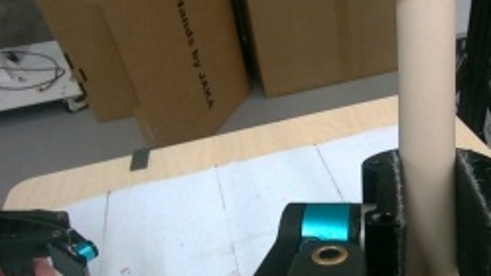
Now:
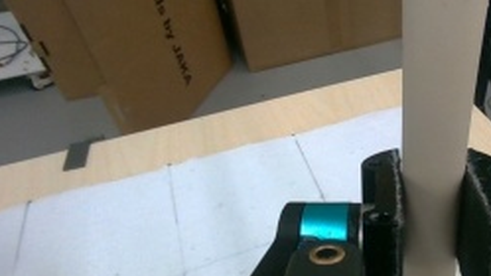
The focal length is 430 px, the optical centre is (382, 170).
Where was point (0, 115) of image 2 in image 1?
[39, 134]
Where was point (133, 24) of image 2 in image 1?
[166, 54]
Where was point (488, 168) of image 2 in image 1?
on the gripper
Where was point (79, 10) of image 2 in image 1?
[123, 42]
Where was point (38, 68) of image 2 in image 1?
[75, 92]
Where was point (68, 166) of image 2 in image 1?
[133, 167]
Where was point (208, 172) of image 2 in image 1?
[247, 172]
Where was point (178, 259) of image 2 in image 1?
[227, 234]
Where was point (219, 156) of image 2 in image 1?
[256, 160]
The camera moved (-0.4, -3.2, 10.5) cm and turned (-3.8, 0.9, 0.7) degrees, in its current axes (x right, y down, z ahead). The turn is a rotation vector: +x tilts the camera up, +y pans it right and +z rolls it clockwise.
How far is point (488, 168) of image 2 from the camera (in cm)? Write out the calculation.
Match in image 1: it moves with the camera, so can't triangulate
Estimated depth ~ 9.5 cm
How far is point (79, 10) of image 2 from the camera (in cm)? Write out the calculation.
Match in image 1: (123, 42)
Lens distortion: small
With the camera's turn undone = (123, 42) rotated by (3.8, -0.9, -0.7) degrees = (106, 12)
Disparity in x = 106 - 79 = 27 px
Pixels from centre = 106 - 382 = -276 px
Depth = (focal length * move right - pixels from centre * move ahead) / disparity = (430 * (-0.4) - (-276) * 10.5) / 27 = (-172 - (-2898)) / 27 = 2726 / 27 = 101.0 cm
